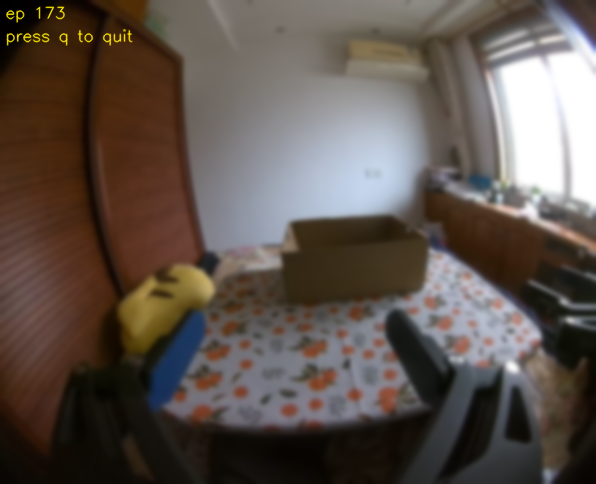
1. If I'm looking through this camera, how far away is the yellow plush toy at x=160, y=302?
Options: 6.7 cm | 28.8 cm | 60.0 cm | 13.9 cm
60.0 cm
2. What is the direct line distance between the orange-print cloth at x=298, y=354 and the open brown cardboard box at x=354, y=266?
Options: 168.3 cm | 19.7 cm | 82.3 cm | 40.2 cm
19.7 cm
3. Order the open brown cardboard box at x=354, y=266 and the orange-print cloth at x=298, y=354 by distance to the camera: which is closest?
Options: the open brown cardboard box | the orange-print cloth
the orange-print cloth
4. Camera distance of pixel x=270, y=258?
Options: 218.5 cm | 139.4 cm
139.4 cm
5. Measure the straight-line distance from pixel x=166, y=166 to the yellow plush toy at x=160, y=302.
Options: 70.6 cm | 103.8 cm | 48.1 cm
70.6 cm
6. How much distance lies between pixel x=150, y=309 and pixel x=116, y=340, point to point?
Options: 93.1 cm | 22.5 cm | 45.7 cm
22.5 cm
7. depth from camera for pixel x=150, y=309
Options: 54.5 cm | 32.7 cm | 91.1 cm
54.5 cm
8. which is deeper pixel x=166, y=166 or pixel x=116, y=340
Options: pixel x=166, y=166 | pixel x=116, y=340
pixel x=166, y=166
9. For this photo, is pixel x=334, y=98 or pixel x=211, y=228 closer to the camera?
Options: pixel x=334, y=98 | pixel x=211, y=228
pixel x=334, y=98
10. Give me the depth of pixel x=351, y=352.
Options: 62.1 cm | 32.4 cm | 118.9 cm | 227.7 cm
32.4 cm
